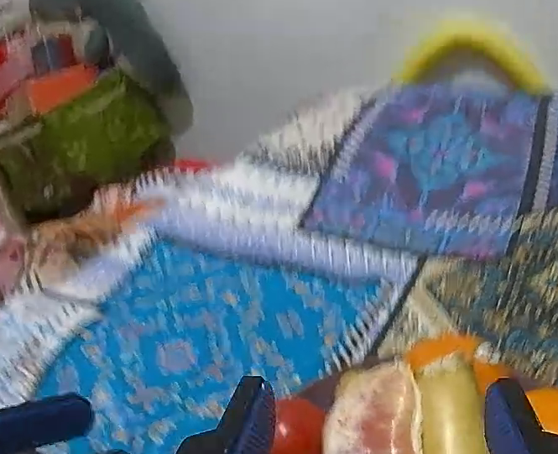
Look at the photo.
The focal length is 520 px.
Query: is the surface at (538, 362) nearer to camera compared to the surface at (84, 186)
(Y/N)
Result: Y.
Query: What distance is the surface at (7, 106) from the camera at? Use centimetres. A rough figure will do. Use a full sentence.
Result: The surface at (7, 106) lies at roughly 141 centimetres from the camera.
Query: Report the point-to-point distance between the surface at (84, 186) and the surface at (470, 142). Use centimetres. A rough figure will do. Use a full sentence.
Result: Measured point to point, the surface at (84, 186) and the surface at (470, 142) are 97 centimetres apart.
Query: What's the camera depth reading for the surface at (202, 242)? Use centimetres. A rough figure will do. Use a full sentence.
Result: Along the camera's viewing axis, the surface at (202, 242) is 52 centimetres out.
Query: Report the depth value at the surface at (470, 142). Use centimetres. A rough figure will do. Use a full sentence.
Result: From where the picture was taken, the surface at (470, 142) is about 52 centimetres away.
